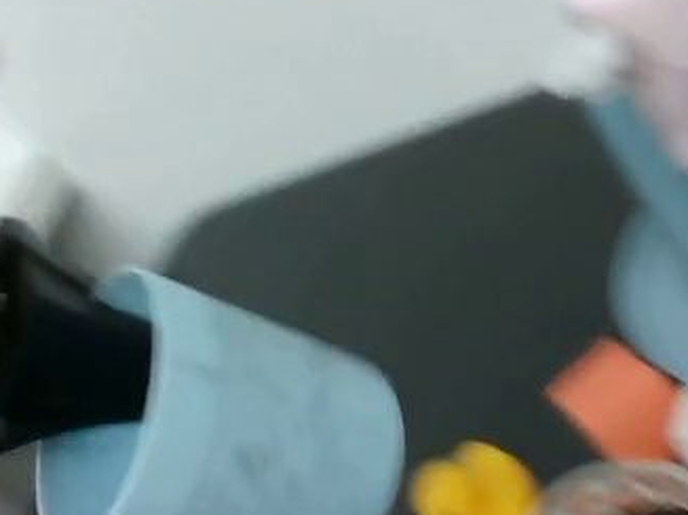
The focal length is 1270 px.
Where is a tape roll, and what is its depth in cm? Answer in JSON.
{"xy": [594, 497], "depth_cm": 42.0}
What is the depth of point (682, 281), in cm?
45.8
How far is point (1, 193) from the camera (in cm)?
95.2
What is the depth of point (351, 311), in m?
0.601
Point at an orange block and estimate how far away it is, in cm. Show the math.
Location: (613, 395)
Endpoints: (581, 359), (672, 450)
Apparent size = sqrt((672 - 581)^2 + (450 - 359)^2) = 129 px
Real size: about 4.3 cm
Depth = focal length * real size / apparent size = 1270 * 4.3 / 129 = 42.3 cm
